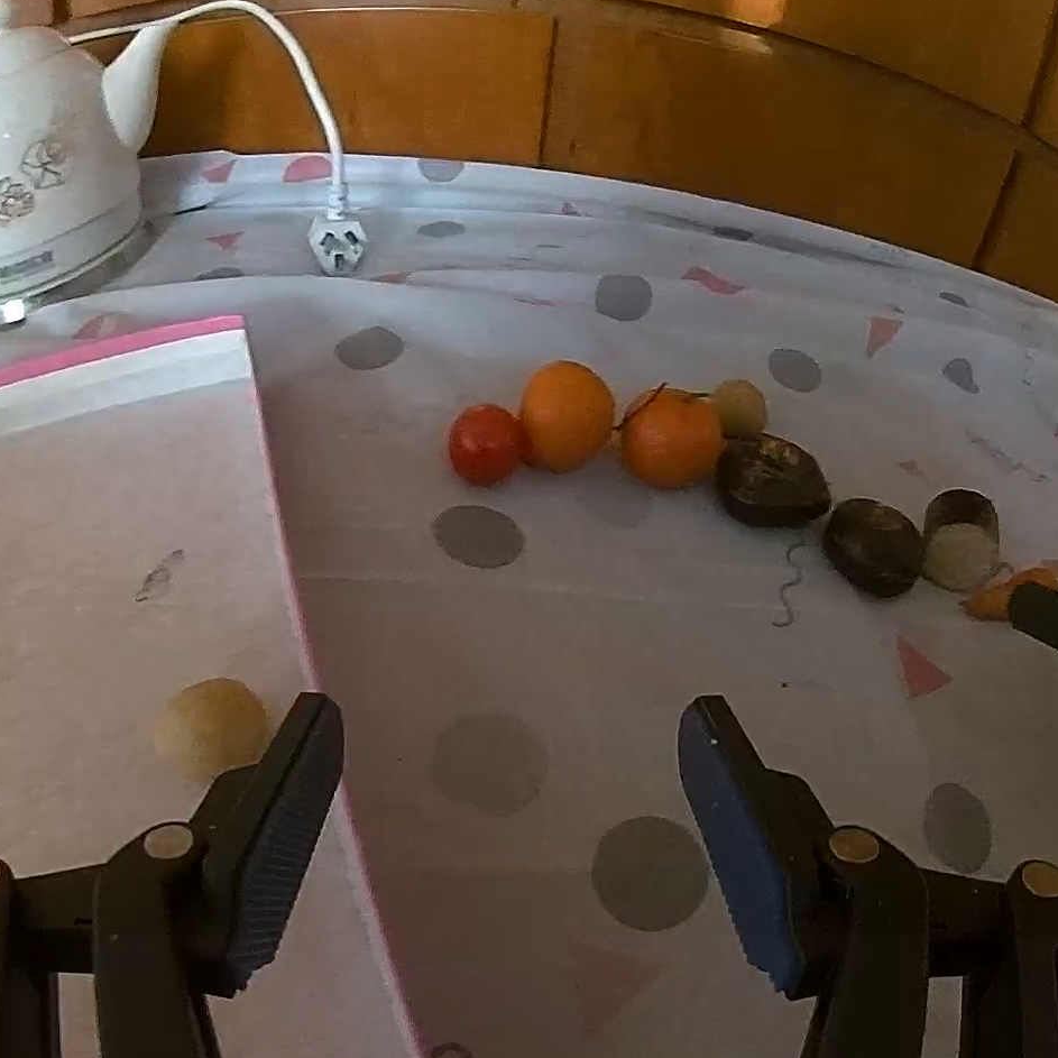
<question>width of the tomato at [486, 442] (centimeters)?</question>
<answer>approximately 2.6 cm</answer>
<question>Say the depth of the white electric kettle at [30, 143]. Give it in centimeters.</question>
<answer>approximately 25.9 cm</answer>
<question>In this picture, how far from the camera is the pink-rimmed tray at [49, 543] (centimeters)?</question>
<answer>approximately 20.1 cm</answer>
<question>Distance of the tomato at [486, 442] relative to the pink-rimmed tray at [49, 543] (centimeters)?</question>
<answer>approximately 15.8 cm</answer>
